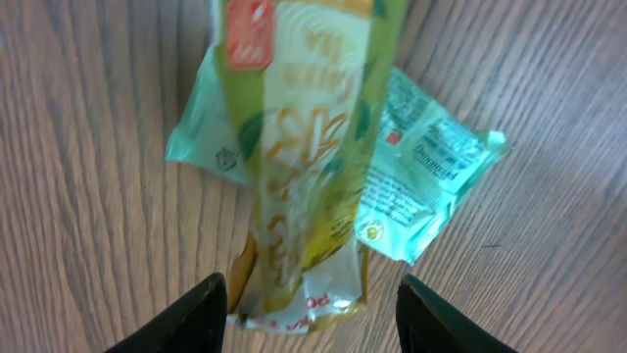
If a cursor moved straight across the picture from left to right, would it pass the teal sachet @ x=430, y=186 before the yellow-green packet @ x=305, y=176?
no

If they were exactly equal in size, which would fill less of the frame: the yellow-green packet @ x=305, y=176 or the teal sachet @ x=430, y=186?
the teal sachet

Pushing the yellow-green packet @ x=305, y=176 away from the teal sachet @ x=430, y=186: right or left, camera view?
left

